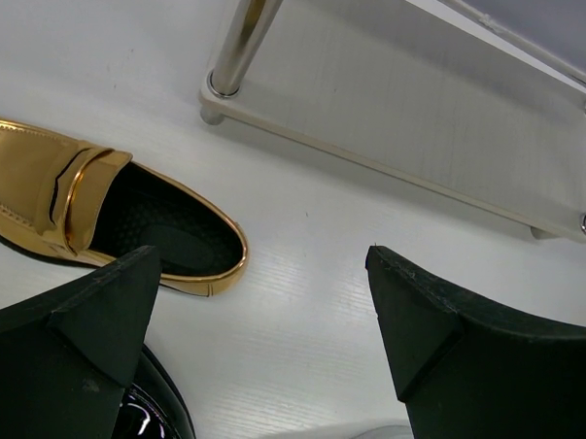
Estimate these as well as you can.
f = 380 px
Query: After exchanging the two side halves of this picture, would the right half contain the gold loafer?
Result: yes
Query: Bucketing x into two bins where bin 0 is the right half, which does the gold loafer fall in, column 1 or column 0?
Result: column 1
